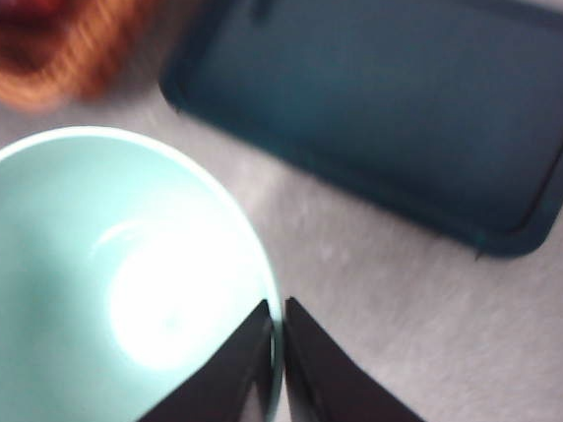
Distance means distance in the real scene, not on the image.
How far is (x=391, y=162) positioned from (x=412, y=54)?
75 millimetres

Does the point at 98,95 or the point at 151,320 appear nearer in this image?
the point at 151,320

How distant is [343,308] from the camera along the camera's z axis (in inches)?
10.52

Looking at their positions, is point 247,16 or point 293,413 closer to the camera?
point 293,413

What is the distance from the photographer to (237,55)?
0.316 m

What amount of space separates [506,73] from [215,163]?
193 millimetres

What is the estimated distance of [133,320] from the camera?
17.5 centimetres

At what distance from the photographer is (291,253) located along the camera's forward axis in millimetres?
280

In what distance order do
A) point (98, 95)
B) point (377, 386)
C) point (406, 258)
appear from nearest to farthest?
point (377, 386), point (406, 258), point (98, 95)

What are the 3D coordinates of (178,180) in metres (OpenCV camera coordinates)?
(-0.035, -0.010, 0.150)

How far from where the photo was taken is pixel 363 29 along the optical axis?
301mm

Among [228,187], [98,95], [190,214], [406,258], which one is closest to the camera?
[190,214]

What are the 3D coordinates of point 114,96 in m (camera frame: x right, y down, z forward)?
(-0.125, -0.086, 0.332)

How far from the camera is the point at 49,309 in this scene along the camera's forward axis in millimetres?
170

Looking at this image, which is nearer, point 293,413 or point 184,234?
point 293,413

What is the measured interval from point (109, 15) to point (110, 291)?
18.4 cm

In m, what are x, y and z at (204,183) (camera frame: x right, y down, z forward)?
(-0.024, -0.009, 0.138)

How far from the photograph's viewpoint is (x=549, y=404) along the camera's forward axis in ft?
0.775

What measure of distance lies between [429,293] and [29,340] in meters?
0.203

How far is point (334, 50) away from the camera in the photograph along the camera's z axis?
30.2 centimetres

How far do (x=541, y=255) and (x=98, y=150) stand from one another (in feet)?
0.778

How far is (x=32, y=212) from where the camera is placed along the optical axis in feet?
0.523

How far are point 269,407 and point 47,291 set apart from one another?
110 millimetres
